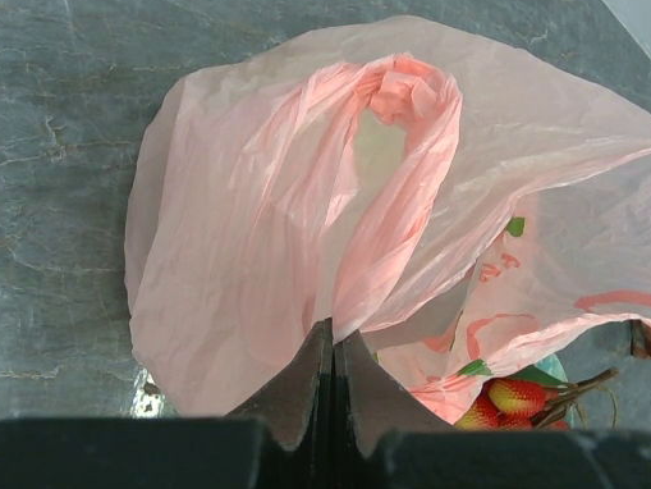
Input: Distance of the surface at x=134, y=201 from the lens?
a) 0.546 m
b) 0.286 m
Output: b
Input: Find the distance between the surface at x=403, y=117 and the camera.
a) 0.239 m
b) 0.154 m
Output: b
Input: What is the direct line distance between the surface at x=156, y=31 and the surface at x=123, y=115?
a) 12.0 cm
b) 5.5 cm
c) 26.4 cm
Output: b
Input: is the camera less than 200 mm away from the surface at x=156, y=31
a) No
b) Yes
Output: a
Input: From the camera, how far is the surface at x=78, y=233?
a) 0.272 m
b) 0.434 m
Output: a
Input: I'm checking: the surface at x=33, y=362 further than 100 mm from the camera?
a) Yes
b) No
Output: a
